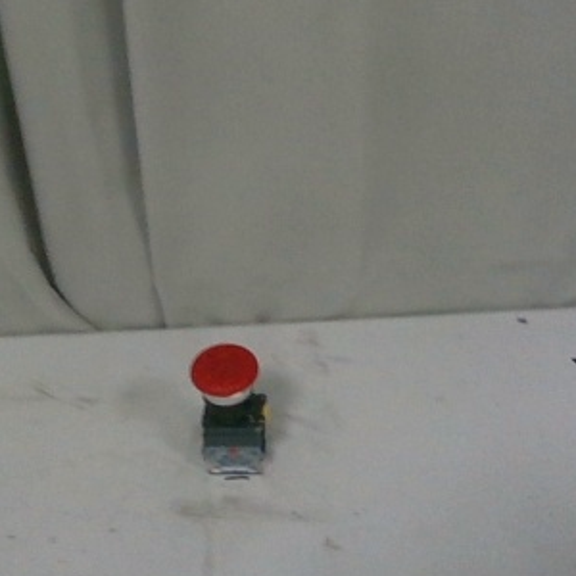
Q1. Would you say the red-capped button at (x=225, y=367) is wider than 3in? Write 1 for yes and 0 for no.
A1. 0

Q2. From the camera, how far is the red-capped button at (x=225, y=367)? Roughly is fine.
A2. around 42cm

